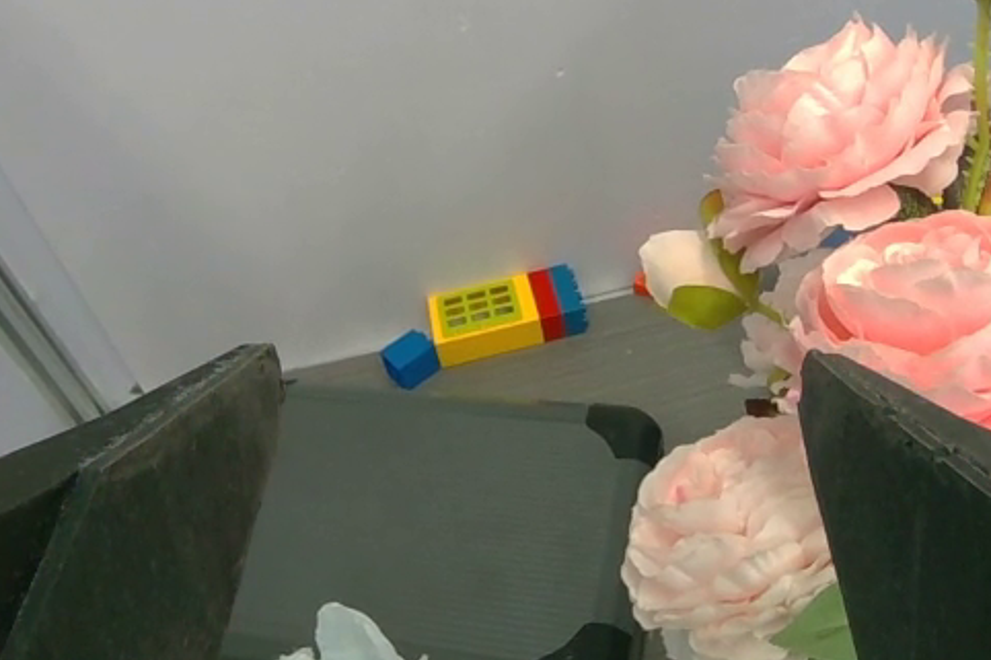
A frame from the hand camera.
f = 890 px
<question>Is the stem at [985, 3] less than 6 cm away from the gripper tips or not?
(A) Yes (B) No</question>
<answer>B</answer>
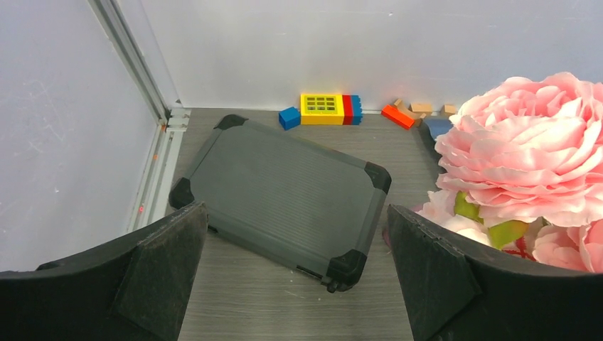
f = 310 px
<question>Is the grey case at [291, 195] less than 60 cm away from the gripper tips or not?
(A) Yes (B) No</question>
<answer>A</answer>
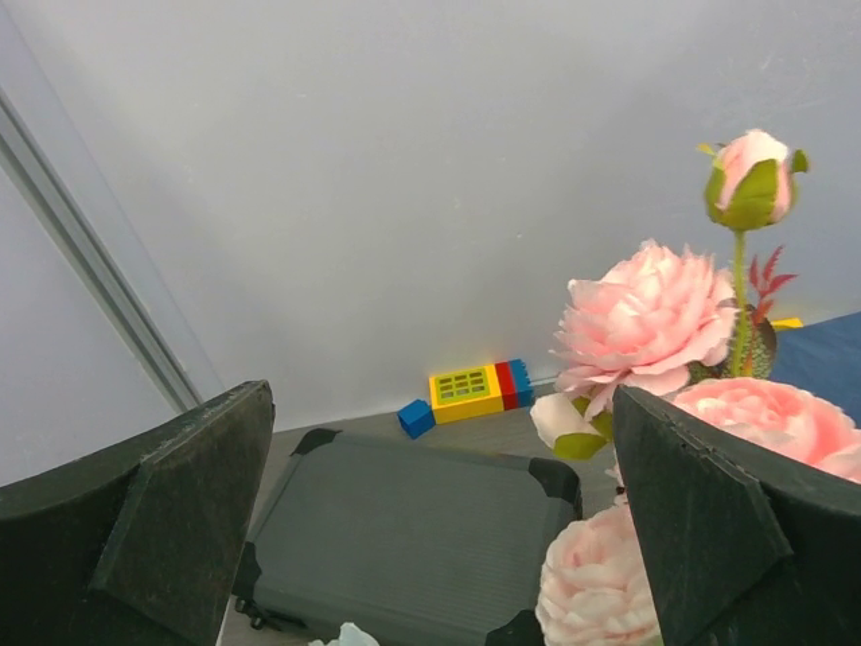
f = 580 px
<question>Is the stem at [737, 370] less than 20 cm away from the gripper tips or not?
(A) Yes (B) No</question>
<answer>A</answer>
